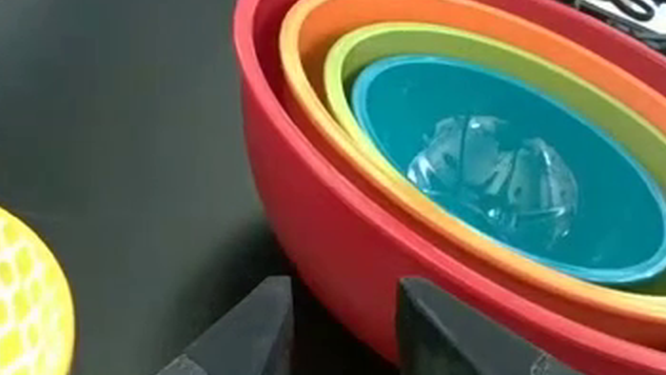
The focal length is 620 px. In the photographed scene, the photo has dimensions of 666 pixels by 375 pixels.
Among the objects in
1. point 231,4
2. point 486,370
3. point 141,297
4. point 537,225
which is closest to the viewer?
point 486,370

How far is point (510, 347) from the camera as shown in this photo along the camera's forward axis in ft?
0.256

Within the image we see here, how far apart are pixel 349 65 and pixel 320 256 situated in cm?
11.3

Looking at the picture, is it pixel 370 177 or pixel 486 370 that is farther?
pixel 370 177

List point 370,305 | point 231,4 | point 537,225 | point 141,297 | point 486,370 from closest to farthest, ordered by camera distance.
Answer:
point 486,370, point 370,305, point 141,297, point 537,225, point 231,4

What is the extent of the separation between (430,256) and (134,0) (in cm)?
35.1

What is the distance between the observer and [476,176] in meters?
0.309

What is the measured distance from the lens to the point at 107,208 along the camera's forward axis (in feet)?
0.900

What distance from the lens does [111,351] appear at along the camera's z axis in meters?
0.221

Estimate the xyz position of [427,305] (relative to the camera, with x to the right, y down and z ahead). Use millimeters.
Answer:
(14, 18, 92)

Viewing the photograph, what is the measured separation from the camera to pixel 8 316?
195 mm

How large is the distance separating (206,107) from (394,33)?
0.123 metres

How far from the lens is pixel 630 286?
0.240 meters

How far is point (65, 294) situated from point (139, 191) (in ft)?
0.400

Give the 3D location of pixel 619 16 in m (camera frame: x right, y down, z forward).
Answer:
(0.289, -0.174, 0.649)

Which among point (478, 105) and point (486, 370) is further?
point (478, 105)

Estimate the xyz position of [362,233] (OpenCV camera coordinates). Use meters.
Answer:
(0.008, 0.013, 0.170)

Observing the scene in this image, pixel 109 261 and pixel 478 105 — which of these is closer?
pixel 109 261

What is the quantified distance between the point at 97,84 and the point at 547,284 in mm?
268

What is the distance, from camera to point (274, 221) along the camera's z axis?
217 mm

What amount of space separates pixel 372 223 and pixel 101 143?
194 mm

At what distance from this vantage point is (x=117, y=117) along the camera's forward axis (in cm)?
32.7

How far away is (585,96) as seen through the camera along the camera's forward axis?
1.063ft
